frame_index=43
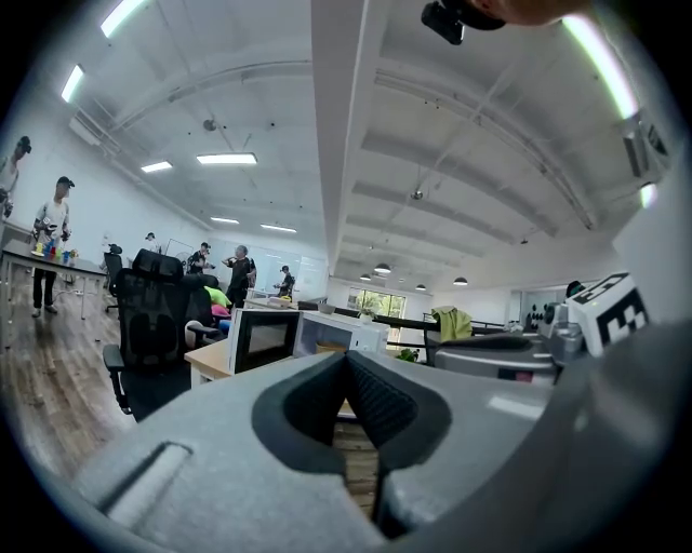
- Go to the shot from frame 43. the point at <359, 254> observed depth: 6.3 m
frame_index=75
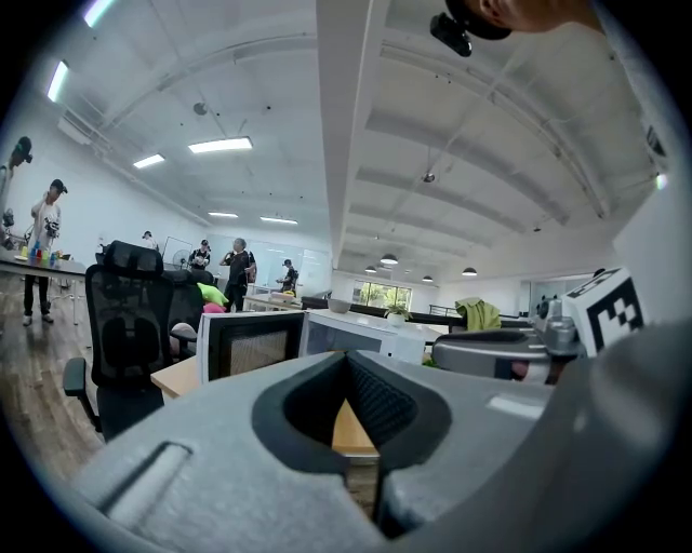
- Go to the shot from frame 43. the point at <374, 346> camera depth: 0.6 m
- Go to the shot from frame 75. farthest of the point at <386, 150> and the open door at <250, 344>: the point at <386, 150>
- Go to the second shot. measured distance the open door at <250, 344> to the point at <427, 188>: 4.3 m
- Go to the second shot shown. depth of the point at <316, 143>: 2.5 m
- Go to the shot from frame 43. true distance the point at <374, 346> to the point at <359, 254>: 5.8 m
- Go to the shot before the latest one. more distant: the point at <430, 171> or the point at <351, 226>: the point at <351, 226>
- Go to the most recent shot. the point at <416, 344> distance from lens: 0.4 m
